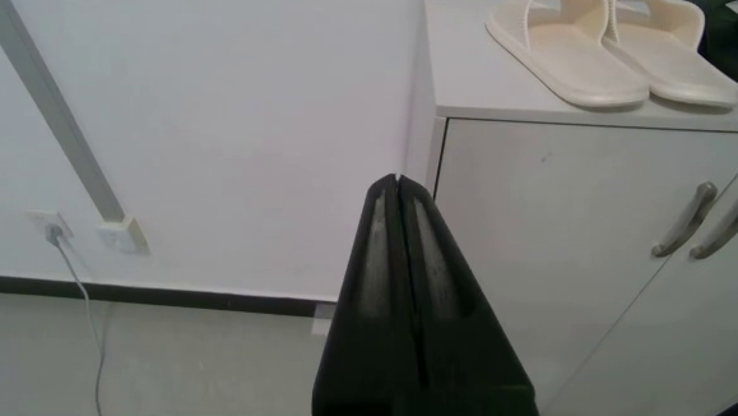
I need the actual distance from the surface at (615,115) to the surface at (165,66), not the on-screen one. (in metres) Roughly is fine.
Around 0.50 metres
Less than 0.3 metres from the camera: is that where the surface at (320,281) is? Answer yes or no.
No
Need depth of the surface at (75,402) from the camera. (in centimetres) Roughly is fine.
Around 76 centimetres
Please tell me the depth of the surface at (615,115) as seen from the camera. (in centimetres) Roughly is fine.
Around 26 centimetres
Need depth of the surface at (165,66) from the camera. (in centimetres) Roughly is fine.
Around 51 centimetres
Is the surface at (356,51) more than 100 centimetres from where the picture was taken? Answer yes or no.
No
